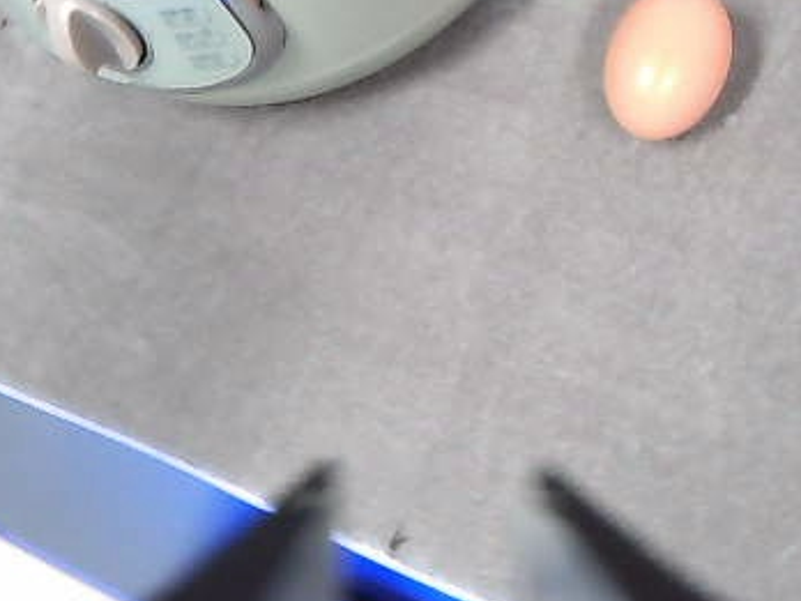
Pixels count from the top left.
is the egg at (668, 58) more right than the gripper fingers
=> yes
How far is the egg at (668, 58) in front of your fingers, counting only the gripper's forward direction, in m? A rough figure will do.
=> 0.25
